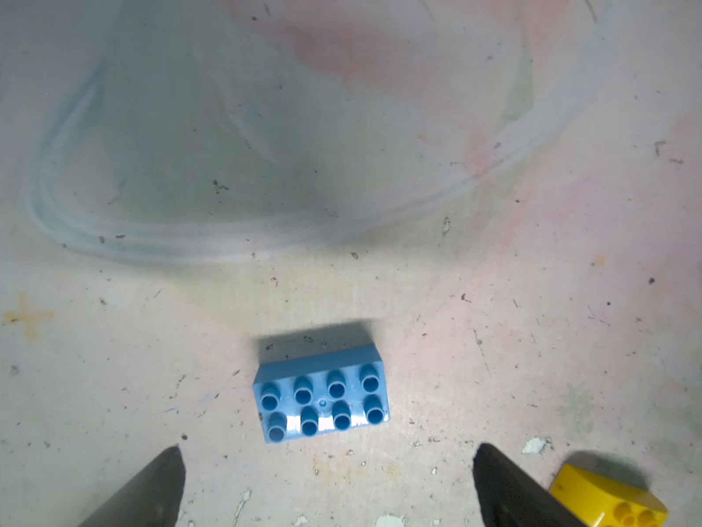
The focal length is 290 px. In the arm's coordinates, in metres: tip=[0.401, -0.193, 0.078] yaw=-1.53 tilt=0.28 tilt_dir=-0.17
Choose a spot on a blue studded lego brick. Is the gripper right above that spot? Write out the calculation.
Blue studded lego brick: at (292, 418)
Going straight down, the gripper lands at: (322, 370)
Gap right in the image ≈ -0.015 m
Gap up in the image ≈ -0.023 m
Image right, in the arm's axes = (cos(yaw), sin(yaw)) = (cos(-1.53), sin(-1.53)) = (0.041, -0.999)
Image up, in the arm's axes = (-sin(yaw), cos(yaw)) = (0.999, 0.041)
Move = gap right * image right + gap up * image up = -0.015 * (0.041, -0.999) + (-0.023) * (0.999, 0.041) = (-0.024, 0.014) m
Goal = tip + move = (0.401, -0.193) + (-0.024, 0.014) = (0.377, -0.179) m
Distance to move = sqrt((-0.024)^2 + 0.014^2) = 0.028 m
Lined up (within 0.02 m)? 0.028 >= 0.02, so no
